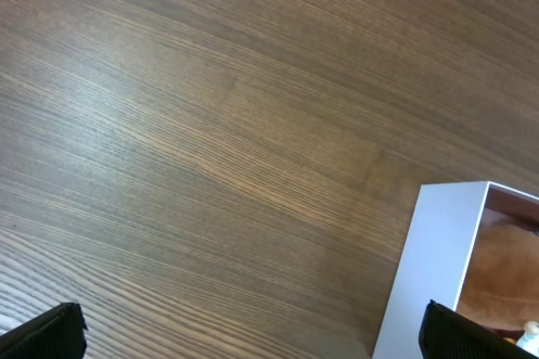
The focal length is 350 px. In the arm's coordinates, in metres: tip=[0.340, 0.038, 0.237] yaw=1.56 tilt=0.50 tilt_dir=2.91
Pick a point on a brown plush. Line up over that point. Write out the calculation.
Brown plush: pixel (512, 293)
Spot straight below the gripper: (222, 238)
Offset right in the picture ≈ 0.243 m
Offset up in the picture ≈ -0.039 m
Picture right, in the arm's axes = (cos(yaw), sin(yaw)) = (cos(1.56), sin(1.56)) = (0.011, 1.000)
Picture up, in the arm's axes = (-sin(yaw), cos(yaw)) = (-1.000, 0.011)
Move = offset right × picture right + offset up × picture up = 0.243 × (0.011, 1.000) + (-0.039) × (-1.000, 0.011) = (0.042, 0.243) m
New position = tip + move = (0.340, 0.038) + (0.042, 0.243) = (0.382, 0.281) m
Length of the move = √(0.042² + 0.243²) = 0.247 m
Lined up before moving (within 0.02 m)? 0.247 ≥ 0.02, so no
